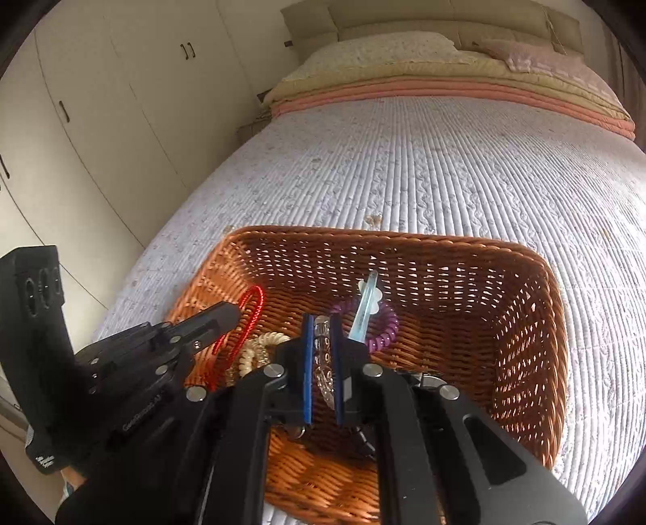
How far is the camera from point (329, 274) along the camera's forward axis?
0.701 ft

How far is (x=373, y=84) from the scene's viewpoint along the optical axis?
27.99 inches

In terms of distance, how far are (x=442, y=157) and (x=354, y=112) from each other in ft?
1.392

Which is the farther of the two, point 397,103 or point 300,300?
point 397,103

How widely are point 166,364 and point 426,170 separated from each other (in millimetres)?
389

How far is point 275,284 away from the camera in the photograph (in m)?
0.248

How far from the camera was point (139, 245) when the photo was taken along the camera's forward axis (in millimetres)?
954

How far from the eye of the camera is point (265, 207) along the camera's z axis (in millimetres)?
380

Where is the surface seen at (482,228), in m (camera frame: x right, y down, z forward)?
(0.181, -0.038, 0.237)

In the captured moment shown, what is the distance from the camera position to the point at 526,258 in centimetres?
12.7

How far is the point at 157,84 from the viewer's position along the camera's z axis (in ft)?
2.754

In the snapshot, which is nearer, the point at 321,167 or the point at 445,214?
the point at 445,214

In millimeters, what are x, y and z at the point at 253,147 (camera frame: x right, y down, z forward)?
(-198, -336, 653)

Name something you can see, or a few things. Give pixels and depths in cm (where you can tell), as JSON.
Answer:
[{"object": "cream coil tie", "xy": [259, 347]}, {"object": "clear bead bracelet", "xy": [323, 355]}, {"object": "light blue hair clip", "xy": [363, 311], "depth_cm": 17.2}, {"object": "wicker basket", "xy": [525, 323], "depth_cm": 12.3}, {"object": "purple coil hair tie", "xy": [384, 327]}]

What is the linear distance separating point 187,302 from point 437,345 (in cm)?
21.0

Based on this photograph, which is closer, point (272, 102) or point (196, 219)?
point (196, 219)

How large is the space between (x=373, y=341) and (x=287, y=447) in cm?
9.8

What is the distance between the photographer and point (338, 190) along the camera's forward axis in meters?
0.360
